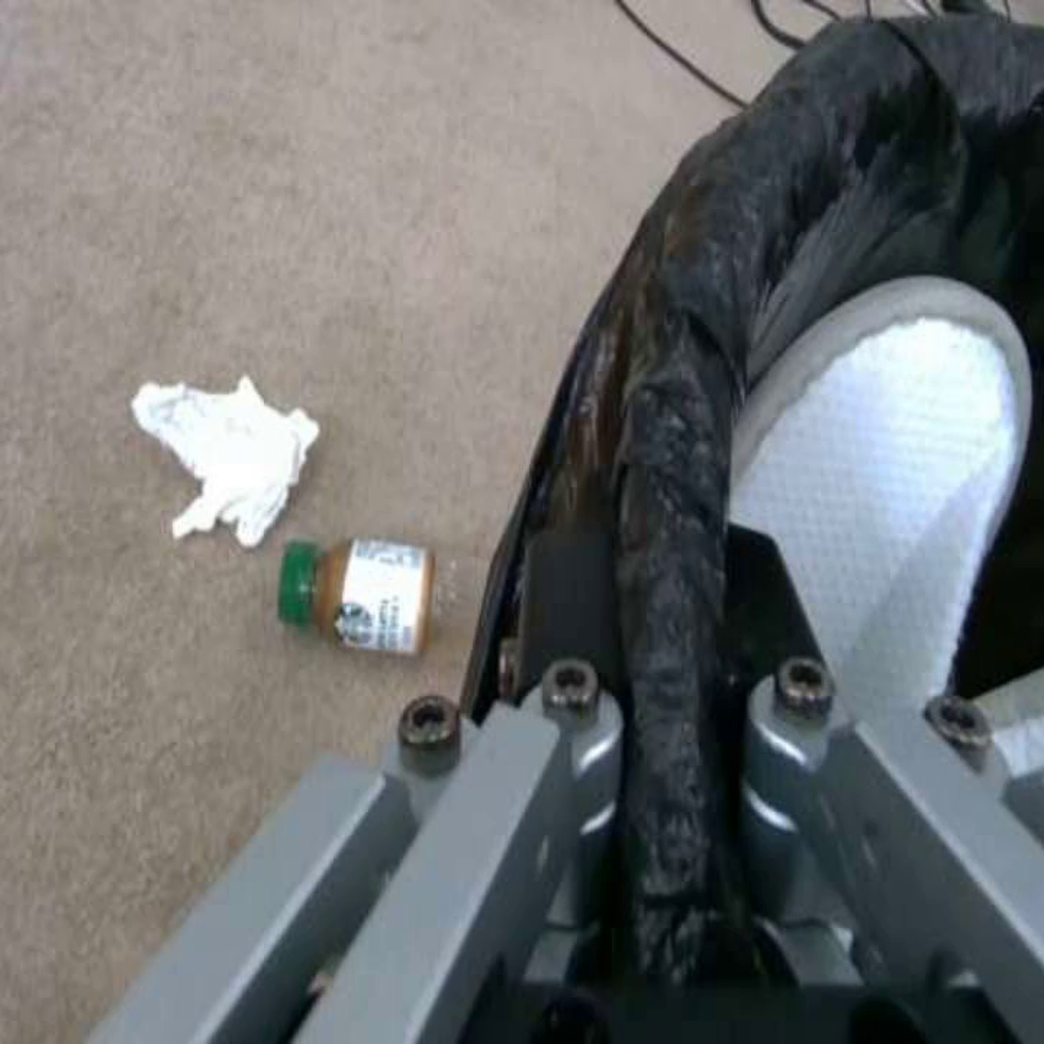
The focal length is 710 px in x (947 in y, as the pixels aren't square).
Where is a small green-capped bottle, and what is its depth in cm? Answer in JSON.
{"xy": [361, 595], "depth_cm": 43.2}
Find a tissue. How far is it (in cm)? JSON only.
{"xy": [229, 456], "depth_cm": 47.7}
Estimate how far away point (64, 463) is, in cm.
46.8
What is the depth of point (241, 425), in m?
0.495
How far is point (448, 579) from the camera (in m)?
0.502
